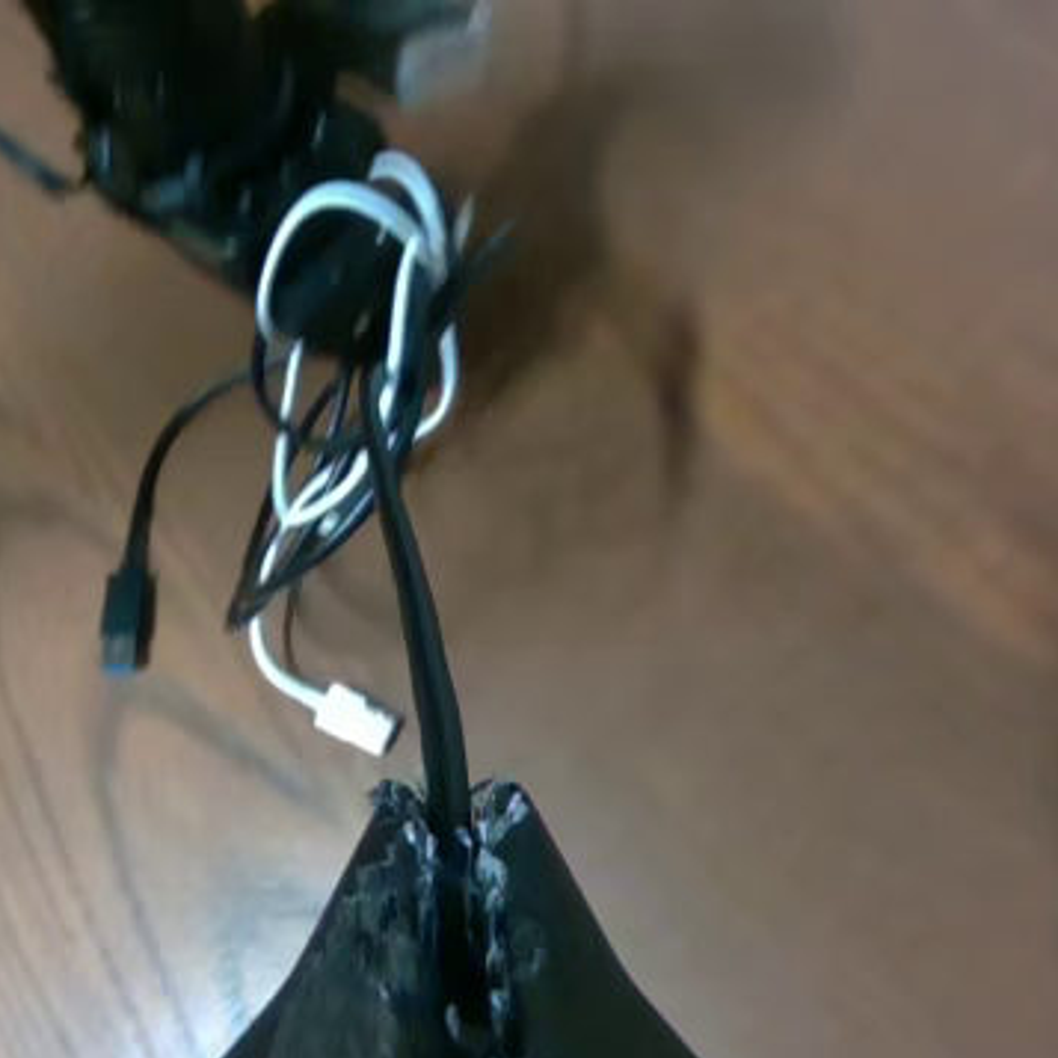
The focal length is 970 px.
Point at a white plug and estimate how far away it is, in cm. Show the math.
Location: (348, 715)
Endpoints: (318, 700), (392, 737)
Span in pixels = sqrt((392 - 318)^2 + (737 - 700)^2) = 83 px
True span ≈ 3.0 cm
Distance = focal length * true span / span in pixels = 970 * 3.0 / 83 = 35.1 cm
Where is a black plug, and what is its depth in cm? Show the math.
Location: (131, 582)
Endpoints: (127, 567), (127, 674)
Span in pixels = 674 - 567 = 107 px
True span ≈ 4.2 cm
Distance = focal length * true span / span in pixels = 970 * 4.2 / 107 = 38.1 cm
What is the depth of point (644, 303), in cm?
36.8
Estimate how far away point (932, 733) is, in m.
0.277
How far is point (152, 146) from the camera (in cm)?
27.4
